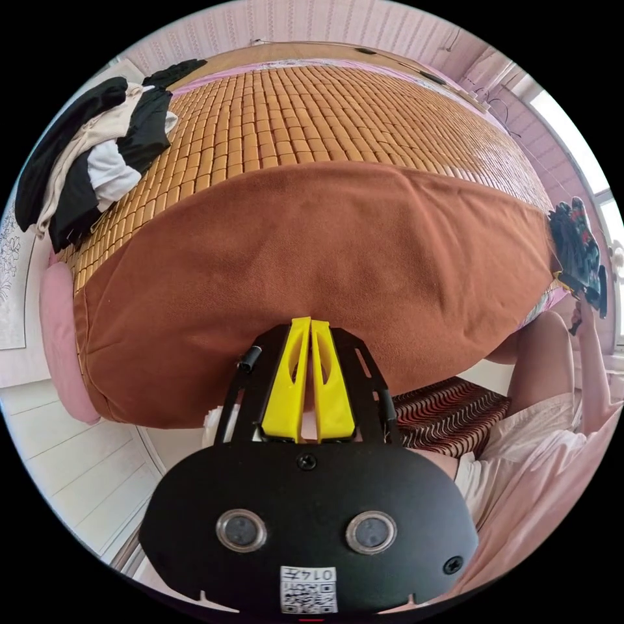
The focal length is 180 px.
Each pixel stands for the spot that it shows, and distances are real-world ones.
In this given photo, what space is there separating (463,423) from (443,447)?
82 millimetres

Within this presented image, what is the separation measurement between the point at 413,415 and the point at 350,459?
0.456 metres

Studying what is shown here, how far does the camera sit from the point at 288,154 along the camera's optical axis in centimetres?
20.4

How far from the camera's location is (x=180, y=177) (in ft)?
0.638

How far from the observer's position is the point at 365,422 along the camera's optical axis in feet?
0.205

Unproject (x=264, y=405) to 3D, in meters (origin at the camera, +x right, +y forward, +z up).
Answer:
(-0.020, 0.068, -0.035)

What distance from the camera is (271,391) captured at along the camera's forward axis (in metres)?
0.074

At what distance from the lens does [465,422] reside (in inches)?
11.06

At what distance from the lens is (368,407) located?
0.223 feet

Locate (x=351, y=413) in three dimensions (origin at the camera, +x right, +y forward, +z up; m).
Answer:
(0.015, 0.066, -0.037)

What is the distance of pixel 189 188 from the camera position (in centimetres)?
19.5

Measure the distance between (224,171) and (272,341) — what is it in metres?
0.272

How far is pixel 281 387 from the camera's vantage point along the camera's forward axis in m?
0.076

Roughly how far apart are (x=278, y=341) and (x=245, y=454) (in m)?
0.062

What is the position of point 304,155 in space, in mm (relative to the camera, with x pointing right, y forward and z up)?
(-14, 205, 240)

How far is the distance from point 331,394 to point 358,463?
0.032 m

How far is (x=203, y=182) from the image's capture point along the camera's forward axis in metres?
0.197

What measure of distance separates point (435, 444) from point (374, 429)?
370 mm
